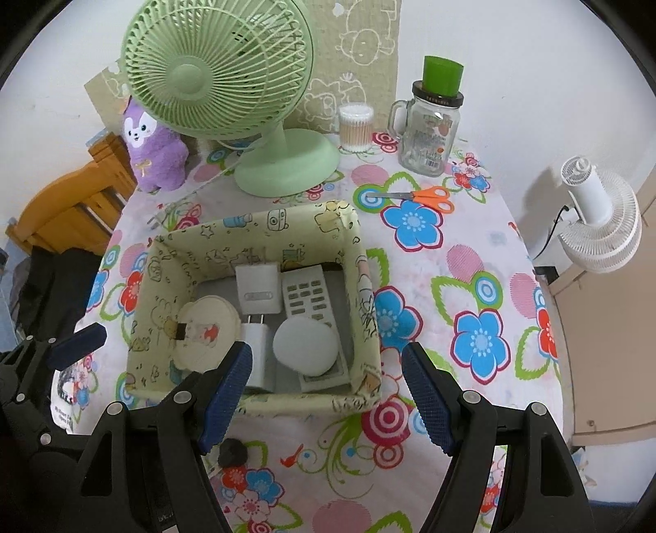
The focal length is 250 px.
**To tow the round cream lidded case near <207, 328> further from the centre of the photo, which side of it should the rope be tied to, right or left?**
Left.

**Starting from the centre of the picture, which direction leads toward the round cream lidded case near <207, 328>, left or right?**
Left.

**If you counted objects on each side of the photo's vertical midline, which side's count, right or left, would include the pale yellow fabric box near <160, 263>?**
Left.

